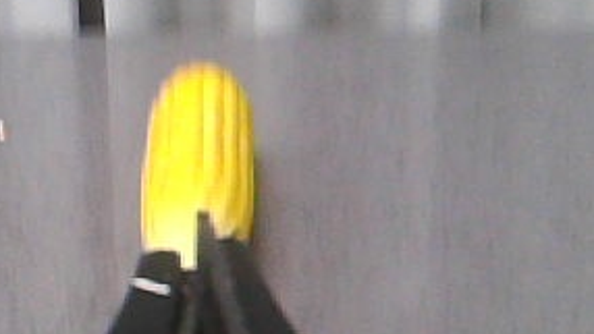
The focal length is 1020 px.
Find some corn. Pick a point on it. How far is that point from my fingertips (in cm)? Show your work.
Where the fingertips would meet: pixel (206, 324), depth ≈ 11.7 cm
Corn: pixel (202, 158), depth ≈ 40.9 cm
Ahead = object depth - fingertip depth = 40.9 - 11.7 = 29.2 cm
Right of the fingertips ≈ 0.6 cm
Down from the fingertips ≈ 1.4 cm
Total distance = √(ahead² + right² + down²) = √(29.2² + 0.6² + 1.4²) = 29.2 cm
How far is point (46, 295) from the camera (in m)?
0.396
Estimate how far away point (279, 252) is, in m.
0.425
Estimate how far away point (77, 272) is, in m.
0.412
